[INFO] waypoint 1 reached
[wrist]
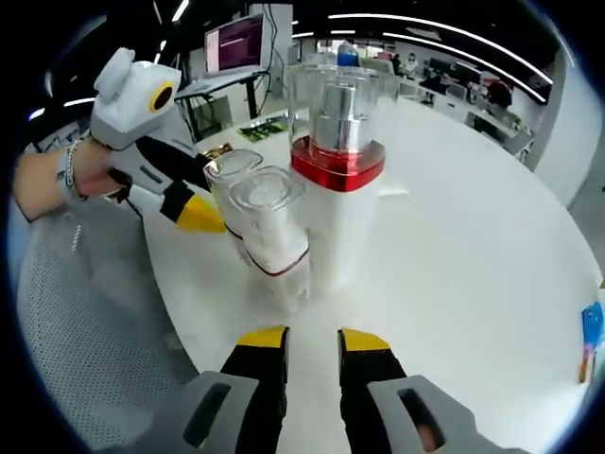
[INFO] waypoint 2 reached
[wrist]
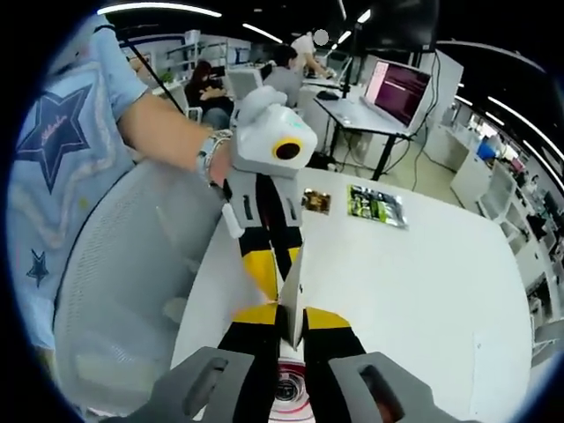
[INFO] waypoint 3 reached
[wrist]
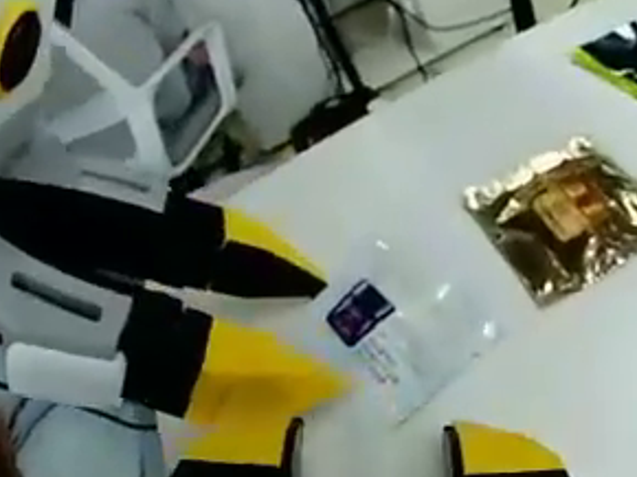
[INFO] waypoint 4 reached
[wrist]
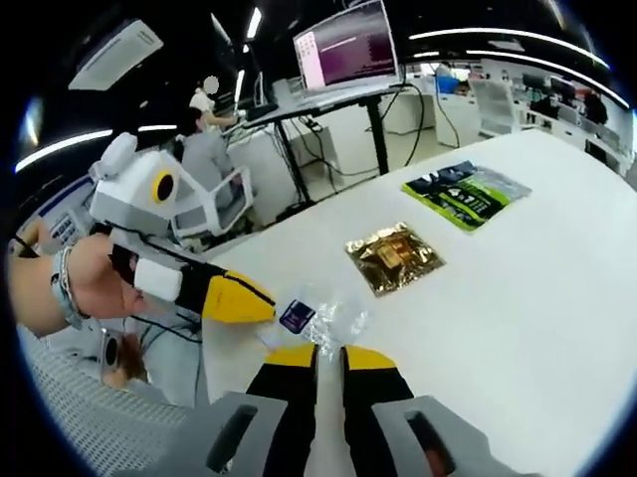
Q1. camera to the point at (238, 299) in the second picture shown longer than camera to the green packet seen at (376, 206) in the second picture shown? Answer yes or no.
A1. no

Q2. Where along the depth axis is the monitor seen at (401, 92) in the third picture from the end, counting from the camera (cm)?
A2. 45.8

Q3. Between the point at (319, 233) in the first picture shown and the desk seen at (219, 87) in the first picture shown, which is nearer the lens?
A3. point at (319, 233) in the first picture shown

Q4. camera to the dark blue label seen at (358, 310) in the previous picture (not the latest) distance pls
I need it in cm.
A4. 17.1

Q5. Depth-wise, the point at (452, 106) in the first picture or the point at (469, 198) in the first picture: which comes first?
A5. point at (469, 198) in the first picture

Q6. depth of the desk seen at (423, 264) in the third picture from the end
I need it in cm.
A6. 32.4

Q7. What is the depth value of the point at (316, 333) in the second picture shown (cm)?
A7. 7.7

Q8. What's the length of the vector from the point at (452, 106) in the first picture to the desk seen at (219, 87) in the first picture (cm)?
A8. 222.4

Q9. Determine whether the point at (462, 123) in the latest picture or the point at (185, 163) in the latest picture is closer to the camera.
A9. point at (185, 163) in the latest picture

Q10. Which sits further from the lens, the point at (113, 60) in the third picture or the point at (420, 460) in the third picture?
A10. point at (113, 60) in the third picture

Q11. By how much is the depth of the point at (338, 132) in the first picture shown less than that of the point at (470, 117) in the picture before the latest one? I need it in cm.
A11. 15.0

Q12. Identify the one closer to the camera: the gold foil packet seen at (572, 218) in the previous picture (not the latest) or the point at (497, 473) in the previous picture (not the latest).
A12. point at (497, 473) in the previous picture (not the latest)

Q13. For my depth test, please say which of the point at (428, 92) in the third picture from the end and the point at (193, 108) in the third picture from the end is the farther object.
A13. point at (193, 108) in the third picture from the end

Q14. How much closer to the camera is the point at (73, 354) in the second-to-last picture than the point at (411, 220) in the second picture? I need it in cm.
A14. 30.9

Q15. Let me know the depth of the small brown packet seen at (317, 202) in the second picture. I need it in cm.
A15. 40.8

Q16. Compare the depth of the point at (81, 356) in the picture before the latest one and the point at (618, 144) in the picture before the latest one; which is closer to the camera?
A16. point at (81, 356) in the picture before the latest one

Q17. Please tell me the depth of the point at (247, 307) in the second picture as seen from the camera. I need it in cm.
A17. 24.4

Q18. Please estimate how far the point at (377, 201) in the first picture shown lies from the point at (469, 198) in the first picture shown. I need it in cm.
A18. 19.4

